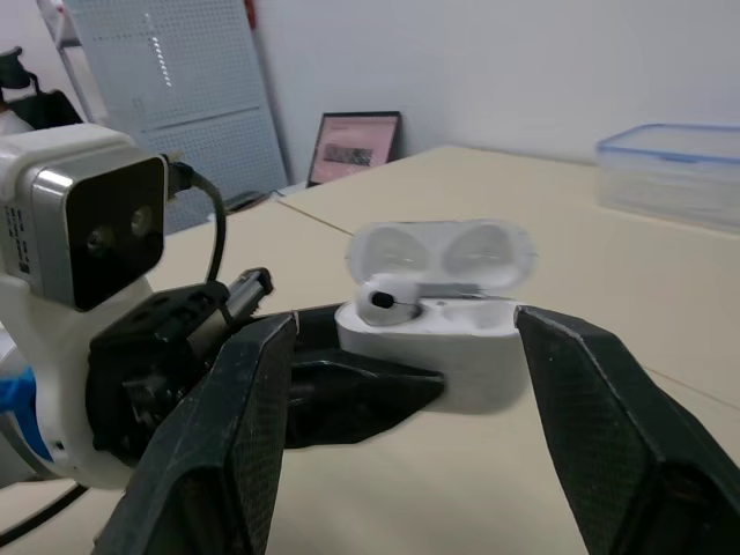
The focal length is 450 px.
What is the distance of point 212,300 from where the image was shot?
0.160 metres

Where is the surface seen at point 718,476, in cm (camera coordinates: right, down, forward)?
(4.4, 2.5, 5.6)

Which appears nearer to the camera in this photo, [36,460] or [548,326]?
[548,326]

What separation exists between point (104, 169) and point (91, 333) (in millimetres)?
53

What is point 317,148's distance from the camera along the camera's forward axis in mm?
1148

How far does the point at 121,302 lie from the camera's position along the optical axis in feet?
0.499

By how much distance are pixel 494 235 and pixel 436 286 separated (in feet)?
0.070

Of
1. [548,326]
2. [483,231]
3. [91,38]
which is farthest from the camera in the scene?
[91,38]

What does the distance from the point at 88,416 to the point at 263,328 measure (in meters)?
0.092

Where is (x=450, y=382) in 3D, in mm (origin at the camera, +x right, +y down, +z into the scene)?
(21, 27, 119)

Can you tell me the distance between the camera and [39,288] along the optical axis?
0.122m

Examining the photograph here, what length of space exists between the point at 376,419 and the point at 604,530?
0.211 ft

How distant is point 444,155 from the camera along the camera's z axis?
83.7 centimetres

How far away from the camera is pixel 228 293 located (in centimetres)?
17.1

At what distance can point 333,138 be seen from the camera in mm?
1089

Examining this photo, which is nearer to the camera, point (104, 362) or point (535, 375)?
point (535, 375)

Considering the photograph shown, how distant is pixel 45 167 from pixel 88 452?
0.087 metres

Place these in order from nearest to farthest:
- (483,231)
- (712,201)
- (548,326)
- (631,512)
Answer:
(631,512) → (548,326) → (483,231) → (712,201)

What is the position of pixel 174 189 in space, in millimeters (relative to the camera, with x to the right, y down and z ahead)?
(-70, -32, 160)

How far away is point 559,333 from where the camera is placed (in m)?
0.082

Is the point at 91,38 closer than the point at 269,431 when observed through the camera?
No

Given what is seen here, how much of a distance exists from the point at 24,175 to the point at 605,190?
57.6cm

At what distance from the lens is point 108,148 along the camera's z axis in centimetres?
13.5
